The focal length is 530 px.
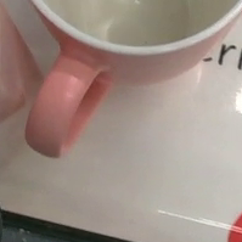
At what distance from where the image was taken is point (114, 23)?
26.3 centimetres

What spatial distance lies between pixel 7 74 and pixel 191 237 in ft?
0.42

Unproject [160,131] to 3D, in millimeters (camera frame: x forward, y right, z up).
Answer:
(256, 19, -5)

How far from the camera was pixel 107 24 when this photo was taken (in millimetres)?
263

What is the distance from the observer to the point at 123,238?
0.25 meters

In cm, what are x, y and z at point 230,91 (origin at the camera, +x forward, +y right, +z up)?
(25.7, 5.4, 1.4)

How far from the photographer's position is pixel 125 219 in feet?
0.82

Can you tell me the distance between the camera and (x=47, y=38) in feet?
0.85

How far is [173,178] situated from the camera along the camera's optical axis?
0.831 feet

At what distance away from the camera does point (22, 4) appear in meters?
0.27

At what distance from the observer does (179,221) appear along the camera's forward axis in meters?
0.25

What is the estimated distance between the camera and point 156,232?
9.71 inches

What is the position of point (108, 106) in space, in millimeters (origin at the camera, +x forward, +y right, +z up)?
(258, -5, 7)
